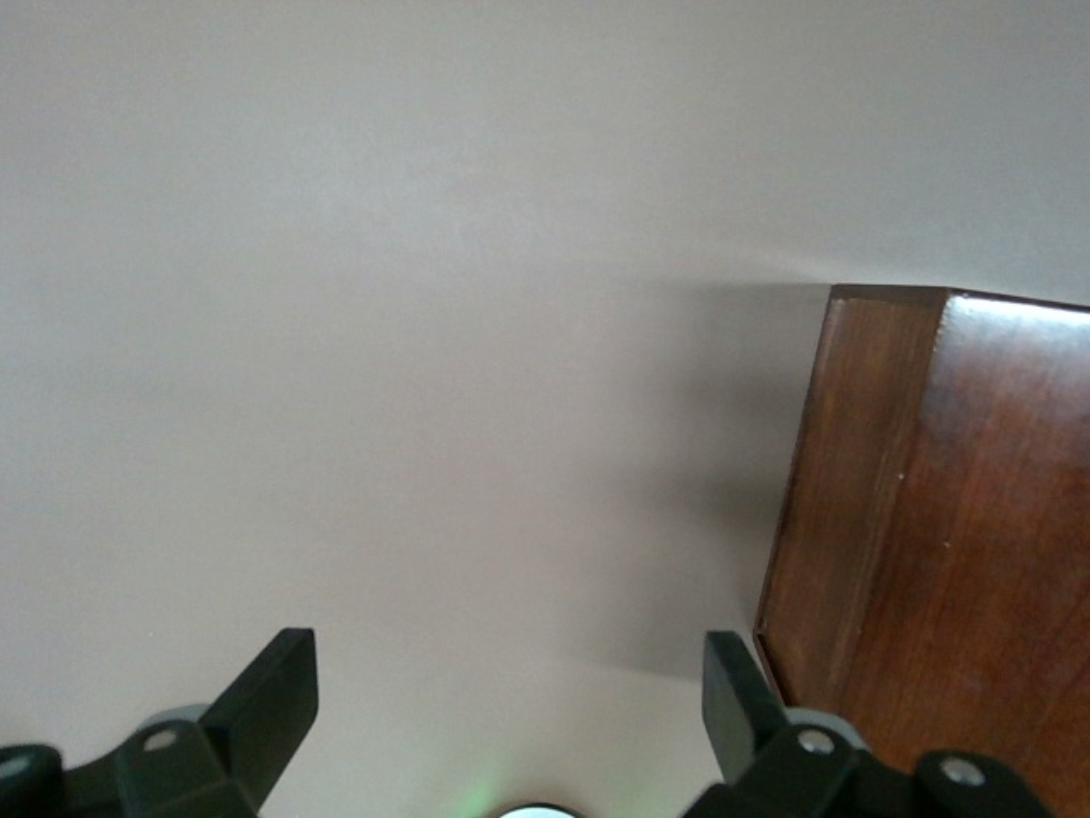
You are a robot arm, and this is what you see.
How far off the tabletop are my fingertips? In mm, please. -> The drop is 467 mm.
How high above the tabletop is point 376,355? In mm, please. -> It's 0 mm up.
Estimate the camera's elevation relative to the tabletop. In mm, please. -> It's 614 mm up.
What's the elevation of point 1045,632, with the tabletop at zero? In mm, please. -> It's 214 mm up.
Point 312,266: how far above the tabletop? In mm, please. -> Its height is 0 mm.
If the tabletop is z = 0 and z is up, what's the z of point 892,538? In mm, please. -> Its height is 213 mm.
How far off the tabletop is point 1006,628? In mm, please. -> It's 214 mm up.
